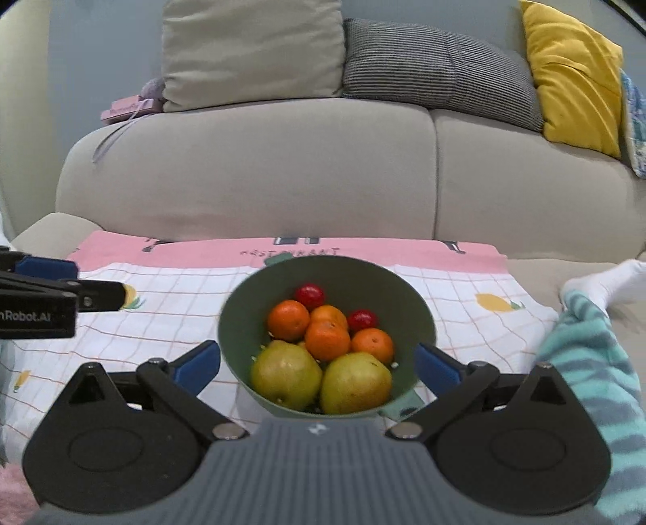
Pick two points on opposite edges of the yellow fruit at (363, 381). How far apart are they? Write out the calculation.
Actual span ≈ 6.3 cm
Endpoints: (321, 386), (392, 379)
Span in the image = √((392 - 321)² + (386 - 379)²) = 71 px
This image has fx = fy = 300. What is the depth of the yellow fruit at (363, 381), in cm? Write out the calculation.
Depth = focal length × actual span / span in the image = 300 × 6.3 / 71 = 26.6 cm
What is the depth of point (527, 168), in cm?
52.1
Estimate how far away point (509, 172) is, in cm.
52.7
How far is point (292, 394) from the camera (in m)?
0.24
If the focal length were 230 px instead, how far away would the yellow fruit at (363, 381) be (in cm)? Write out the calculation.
Depth = focal length × actual span / span in the image = 230 × 6.3 / 71 = 20.4 cm
